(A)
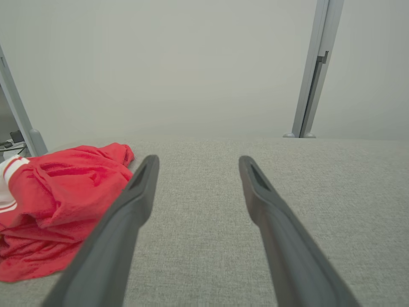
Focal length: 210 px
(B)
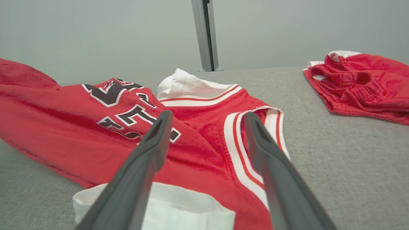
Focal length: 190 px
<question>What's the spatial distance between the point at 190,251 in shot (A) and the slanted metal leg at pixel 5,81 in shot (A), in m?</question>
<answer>My estimate is 0.92 metres.</answer>
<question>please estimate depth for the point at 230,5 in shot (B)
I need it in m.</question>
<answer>Looks like 0.55 metres.</answer>
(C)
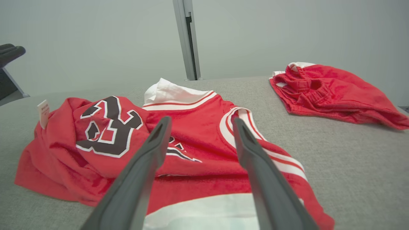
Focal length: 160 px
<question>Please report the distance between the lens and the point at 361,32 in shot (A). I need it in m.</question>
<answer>Roughly 0.54 metres.</answer>
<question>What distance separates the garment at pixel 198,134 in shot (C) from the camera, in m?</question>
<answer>The garment at pixel 198,134 in shot (C) sits about 0.20 metres away.</answer>
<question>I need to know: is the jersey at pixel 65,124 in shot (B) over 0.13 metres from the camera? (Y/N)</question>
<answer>Y</answer>
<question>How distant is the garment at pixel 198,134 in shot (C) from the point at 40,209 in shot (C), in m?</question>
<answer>It's about 0.20 metres.</answer>
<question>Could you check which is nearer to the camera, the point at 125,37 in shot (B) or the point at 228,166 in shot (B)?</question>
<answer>That's the point at 228,166 in shot (B).</answer>
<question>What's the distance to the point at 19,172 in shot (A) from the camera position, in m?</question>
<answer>Looks like 0.19 metres.</answer>
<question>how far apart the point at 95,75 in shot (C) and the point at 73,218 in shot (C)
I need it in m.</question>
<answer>Approximately 0.75 metres.</answer>
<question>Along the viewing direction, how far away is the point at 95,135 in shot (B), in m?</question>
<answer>Maybe 0.20 metres.</answer>
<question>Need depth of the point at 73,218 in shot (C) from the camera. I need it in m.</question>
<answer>Somewhere near 0.15 metres.</answer>
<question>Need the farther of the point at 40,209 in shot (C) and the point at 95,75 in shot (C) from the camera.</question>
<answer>The point at 95,75 in shot (C) is more distant.</answer>
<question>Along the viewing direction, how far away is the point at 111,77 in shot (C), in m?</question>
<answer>Depth: 0.73 metres.</answer>
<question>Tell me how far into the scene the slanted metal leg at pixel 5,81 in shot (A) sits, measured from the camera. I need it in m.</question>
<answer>Approximately 0.70 metres.</answer>
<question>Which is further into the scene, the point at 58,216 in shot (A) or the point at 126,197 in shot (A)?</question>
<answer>The point at 58,216 in shot (A) sits farther back.</answer>
